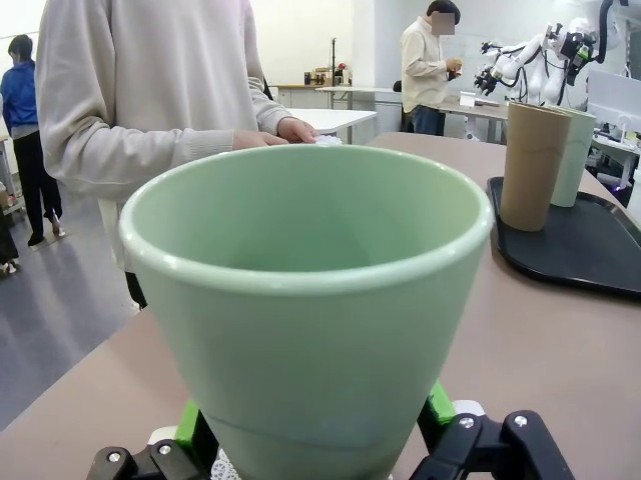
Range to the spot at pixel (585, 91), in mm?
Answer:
2006
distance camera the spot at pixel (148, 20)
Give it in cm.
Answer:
41.4
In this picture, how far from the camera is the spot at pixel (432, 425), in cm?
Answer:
9.9
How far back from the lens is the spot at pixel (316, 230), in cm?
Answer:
11.6
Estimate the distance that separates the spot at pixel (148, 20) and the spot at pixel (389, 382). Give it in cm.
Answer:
56.0
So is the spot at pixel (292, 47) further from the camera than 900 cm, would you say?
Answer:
No.
